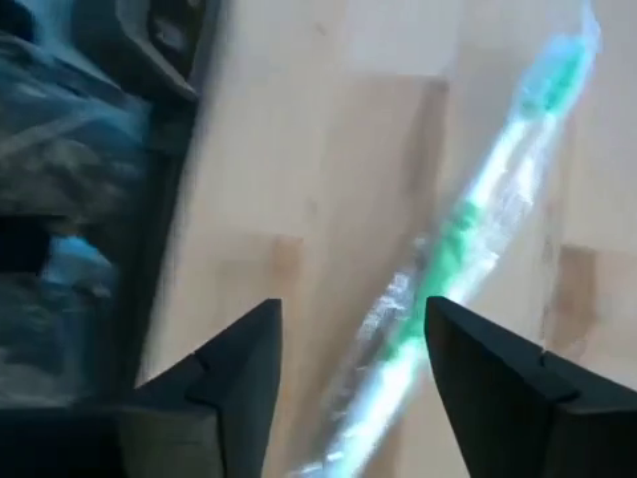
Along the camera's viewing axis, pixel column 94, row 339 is 15.9cm out.
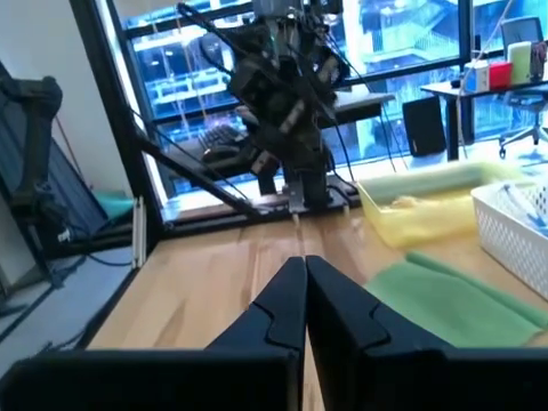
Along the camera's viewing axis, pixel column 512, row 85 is 218.9cm out.
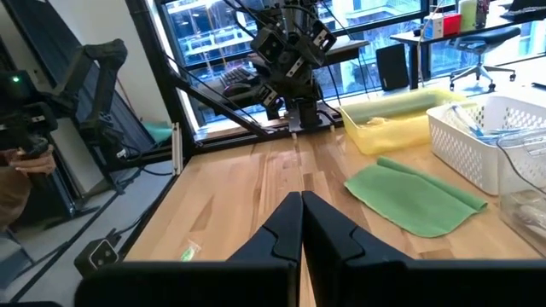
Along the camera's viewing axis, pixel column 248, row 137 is 79.1cm out.
